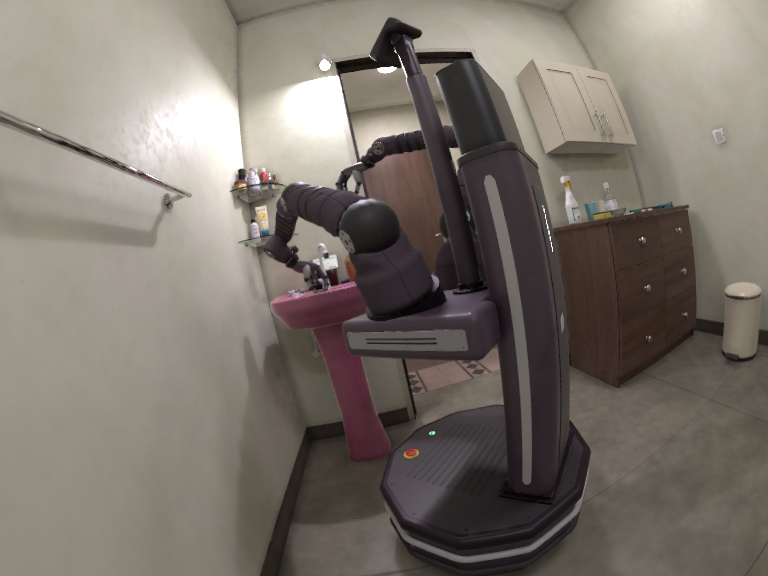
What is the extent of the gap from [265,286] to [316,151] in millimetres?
718

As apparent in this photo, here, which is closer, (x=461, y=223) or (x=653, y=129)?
(x=461, y=223)

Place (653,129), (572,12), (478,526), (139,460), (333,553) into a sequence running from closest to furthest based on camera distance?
(139,460) → (478,526) → (333,553) → (653,129) → (572,12)

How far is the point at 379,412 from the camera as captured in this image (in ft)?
4.76

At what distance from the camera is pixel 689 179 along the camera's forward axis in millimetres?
1032

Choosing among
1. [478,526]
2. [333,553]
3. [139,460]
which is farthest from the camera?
[333,553]

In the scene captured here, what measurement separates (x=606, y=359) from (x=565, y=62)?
2.02 metres

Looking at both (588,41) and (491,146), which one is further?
(588,41)

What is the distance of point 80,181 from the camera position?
1.031ft

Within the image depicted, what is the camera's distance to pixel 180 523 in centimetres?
36.0

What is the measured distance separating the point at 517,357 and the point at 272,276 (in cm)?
119.6

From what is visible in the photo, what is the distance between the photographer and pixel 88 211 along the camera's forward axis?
342 millimetres

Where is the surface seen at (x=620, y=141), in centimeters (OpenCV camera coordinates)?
(144.8, -89.7, 123.9)

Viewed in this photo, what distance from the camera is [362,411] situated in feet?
3.88

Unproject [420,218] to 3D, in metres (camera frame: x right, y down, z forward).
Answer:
(0.392, -0.747, 3.097)

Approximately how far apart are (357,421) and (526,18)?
285.7cm

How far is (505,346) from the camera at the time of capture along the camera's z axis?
49.2cm

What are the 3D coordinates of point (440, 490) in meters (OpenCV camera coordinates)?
(0.143, 0.512, 0.616)

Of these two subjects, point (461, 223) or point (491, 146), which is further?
point (461, 223)

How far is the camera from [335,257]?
136.9 centimetres

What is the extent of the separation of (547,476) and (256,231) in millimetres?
1404

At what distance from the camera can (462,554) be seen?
452 millimetres

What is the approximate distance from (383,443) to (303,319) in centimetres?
67.6
